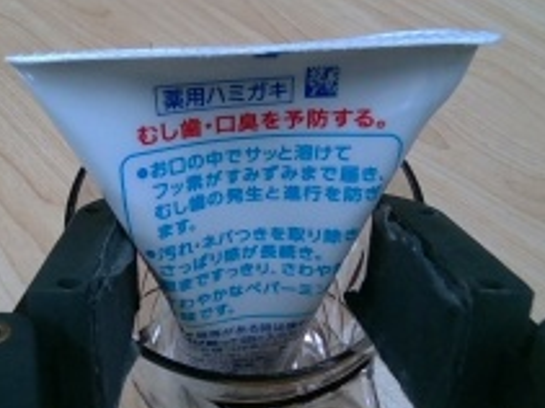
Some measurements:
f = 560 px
- pixel (228, 220) depth estimate: 8.4 cm
- pixel (226, 249) depth value: 8.6 cm
- distance from pixel (479, 360) to pixel (311, 120): 3.9 cm
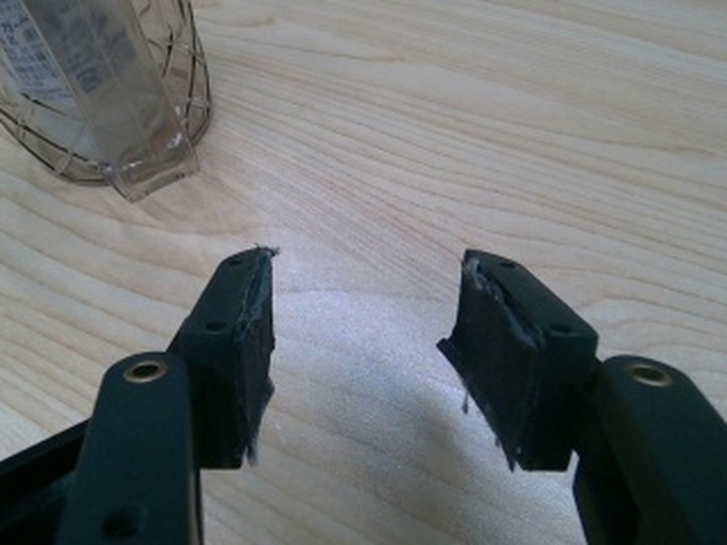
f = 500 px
- pixel (260, 139) depth estimate: 17.7 cm
- pixel (226, 182) depth value: 16.5 cm
- distance from pixel (266, 123) to pixel (14, 205): 9.3 cm
